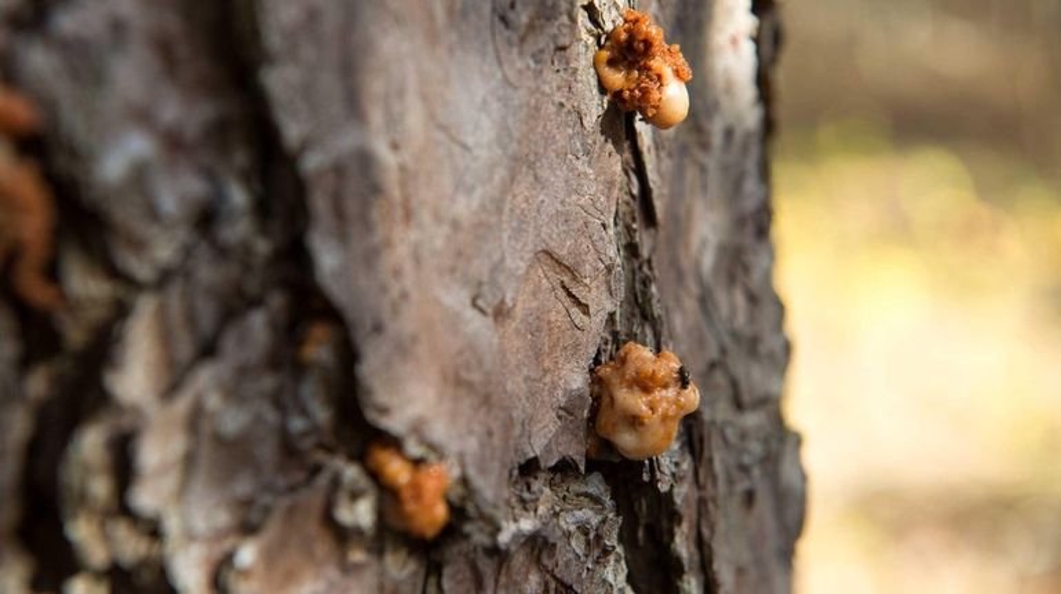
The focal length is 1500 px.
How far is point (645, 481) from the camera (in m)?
0.299
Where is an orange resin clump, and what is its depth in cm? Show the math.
Position in the image: (644, 70)
Edges: (617, 26), (675, 123)
Size in the image = sqrt((675 - 617)**2 + (123 - 26)**2) = 113 px
Real size ~ 2.1 cm
Depth = focal length * real size / size in the image = 1500 * 2.1 / 113 = 27.9 cm
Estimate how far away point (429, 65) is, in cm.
24.2
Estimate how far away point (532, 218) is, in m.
0.267
